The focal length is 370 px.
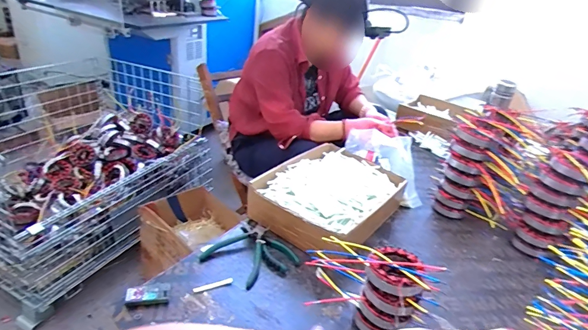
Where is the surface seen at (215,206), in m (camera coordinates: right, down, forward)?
(-0.296, 0.157, 1.406)

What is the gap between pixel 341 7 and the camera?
3.700ft

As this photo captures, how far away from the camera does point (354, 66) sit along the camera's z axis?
213.6cm

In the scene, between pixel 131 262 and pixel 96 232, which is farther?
pixel 131 262

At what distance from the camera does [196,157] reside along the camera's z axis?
157.2 centimetres

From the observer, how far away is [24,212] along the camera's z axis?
127.8 centimetres

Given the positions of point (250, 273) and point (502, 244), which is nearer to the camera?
point (250, 273)

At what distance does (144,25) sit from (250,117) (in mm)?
841

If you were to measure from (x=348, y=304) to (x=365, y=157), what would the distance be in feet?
1.42

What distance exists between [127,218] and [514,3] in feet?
6.40

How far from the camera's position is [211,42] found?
7.140 feet

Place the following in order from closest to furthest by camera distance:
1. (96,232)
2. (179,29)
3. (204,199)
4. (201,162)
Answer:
1. (96,232)
2. (204,199)
3. (201,162)
4. (179,29)

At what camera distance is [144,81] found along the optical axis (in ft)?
5.36

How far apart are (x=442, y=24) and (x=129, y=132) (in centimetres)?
162.9

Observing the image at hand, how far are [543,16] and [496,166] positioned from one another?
133.5cm

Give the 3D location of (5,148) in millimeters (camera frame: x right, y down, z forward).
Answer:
(-1255, -73, 1609)

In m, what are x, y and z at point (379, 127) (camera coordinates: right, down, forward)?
(0.255, -0.111, 1.103)

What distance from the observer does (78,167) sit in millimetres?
1415

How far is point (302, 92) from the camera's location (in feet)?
4.04

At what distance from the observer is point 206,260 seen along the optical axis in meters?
0.70

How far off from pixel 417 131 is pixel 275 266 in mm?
847

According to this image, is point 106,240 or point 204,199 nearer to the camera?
point 106,240

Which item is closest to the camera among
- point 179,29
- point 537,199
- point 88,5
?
point 537,199
